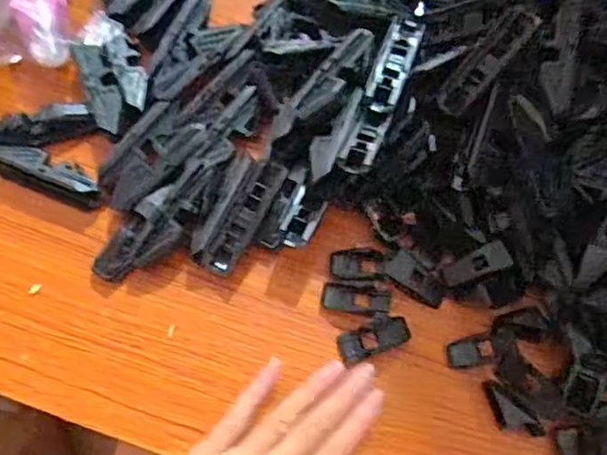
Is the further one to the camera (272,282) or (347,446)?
(272,282)

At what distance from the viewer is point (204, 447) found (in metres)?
0.33

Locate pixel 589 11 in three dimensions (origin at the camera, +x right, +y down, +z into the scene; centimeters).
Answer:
(17.0, -12.9, 35.2)

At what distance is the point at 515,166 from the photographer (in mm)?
349

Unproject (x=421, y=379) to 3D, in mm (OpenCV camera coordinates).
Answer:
(69, 89, 350)

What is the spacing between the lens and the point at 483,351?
1.151 feet

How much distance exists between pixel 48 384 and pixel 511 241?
0.28 metres

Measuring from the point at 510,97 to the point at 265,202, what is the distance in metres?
0.16

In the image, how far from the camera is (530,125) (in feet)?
1.13

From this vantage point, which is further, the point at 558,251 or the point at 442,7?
the point at 442,7

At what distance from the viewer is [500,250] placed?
0.35m

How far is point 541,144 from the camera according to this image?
13.45 inches

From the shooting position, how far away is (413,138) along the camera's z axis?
14.55 inches

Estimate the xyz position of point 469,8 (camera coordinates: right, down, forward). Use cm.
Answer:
(10.5, -13.8, 37.6)

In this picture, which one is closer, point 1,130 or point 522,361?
point 522,361

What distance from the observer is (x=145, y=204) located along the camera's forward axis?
0.36m

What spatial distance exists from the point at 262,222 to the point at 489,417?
0.17m

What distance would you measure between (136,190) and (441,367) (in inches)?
8.21

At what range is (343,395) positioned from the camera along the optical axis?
1.106 feet

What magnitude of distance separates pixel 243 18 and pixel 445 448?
305 mm

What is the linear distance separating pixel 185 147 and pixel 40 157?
9.1 centimetres
